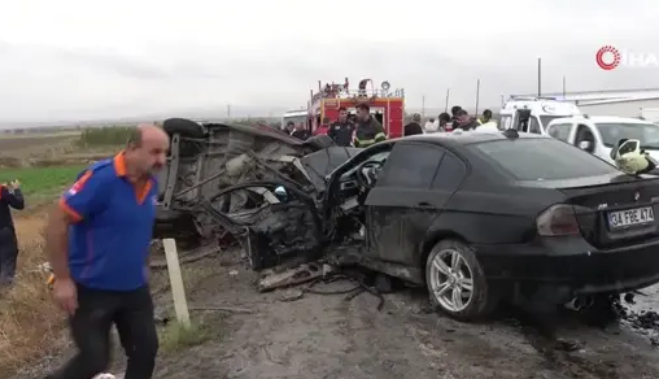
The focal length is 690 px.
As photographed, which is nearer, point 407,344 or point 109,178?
point 109,178

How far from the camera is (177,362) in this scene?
15.2 feet

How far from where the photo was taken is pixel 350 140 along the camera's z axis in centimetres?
1193

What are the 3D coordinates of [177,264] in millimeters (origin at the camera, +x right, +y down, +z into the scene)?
(-1172, 574, 5281)

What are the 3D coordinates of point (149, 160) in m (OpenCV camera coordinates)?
(-0.85, -0.14, 3.25)

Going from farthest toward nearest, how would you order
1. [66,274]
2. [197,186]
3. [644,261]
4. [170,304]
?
[197,186] → [170,304] → [644,261] → [66,274]

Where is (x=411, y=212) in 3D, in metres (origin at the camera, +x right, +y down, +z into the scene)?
(0.63, 0.18, 5.30)

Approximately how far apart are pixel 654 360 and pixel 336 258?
2832mm

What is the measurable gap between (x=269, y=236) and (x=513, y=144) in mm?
2348

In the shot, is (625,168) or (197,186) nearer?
(625,168)

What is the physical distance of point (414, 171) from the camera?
5.51 metres

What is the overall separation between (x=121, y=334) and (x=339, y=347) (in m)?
1.66

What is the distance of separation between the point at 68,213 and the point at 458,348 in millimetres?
2621

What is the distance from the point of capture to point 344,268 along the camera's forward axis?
251 inches

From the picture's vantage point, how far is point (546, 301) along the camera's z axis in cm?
441

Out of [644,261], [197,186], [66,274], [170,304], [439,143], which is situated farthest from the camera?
[197,186]

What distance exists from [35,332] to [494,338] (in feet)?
13.8

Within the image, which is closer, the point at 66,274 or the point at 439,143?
the point at 66,274

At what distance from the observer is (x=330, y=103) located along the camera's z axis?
19.3 meters

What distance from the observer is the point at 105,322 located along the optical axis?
3.31 m

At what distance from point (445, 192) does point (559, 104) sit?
12.2 metres

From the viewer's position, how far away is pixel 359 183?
20.6ft

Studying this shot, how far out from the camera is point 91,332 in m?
3.28
